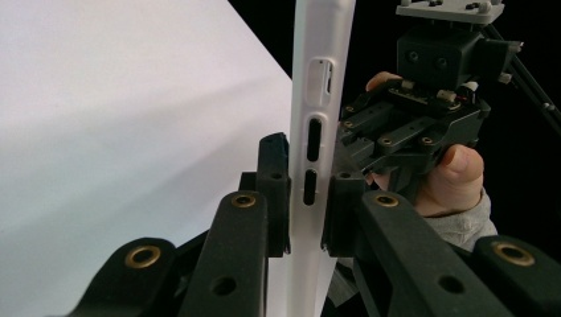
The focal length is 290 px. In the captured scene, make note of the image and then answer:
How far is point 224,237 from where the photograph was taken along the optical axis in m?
0.062

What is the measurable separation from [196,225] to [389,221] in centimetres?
18.3

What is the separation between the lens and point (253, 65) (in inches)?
17.99

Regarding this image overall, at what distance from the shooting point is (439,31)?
18.2 centimetres

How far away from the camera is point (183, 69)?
1.041 ft

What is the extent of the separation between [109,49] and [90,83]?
51mm

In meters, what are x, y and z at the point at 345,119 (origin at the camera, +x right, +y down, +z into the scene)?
(0.044, -0.026, 0.191)

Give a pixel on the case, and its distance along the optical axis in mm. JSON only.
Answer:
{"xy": [322, 79], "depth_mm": 74}

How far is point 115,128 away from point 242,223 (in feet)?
0.631

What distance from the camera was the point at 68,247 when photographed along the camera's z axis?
156 millimetres

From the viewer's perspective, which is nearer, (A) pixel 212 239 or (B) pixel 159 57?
(A) pixel 212 239

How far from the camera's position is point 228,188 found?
0.881ft

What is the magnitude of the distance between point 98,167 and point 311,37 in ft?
0.595

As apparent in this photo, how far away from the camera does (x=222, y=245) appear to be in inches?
2.37

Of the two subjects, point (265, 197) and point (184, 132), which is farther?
point (184, 132)

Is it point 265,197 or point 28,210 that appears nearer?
point 265,197

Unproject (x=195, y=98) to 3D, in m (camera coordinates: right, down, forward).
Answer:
(-0.091, -0.064, 0.305)

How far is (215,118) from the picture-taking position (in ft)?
1.023
